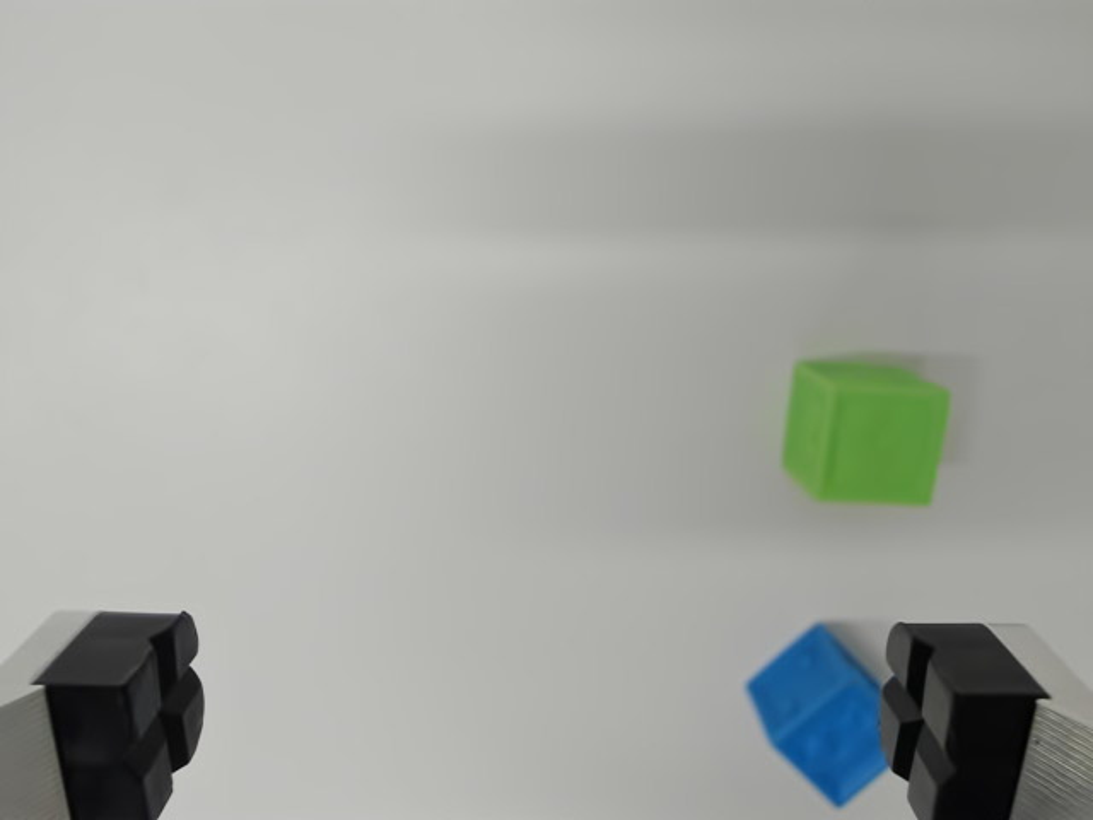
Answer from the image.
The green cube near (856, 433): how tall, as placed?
4.9cm
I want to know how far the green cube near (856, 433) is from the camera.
39.5cm
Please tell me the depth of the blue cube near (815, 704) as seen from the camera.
42.4cm
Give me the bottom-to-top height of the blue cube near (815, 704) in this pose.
5.3cm
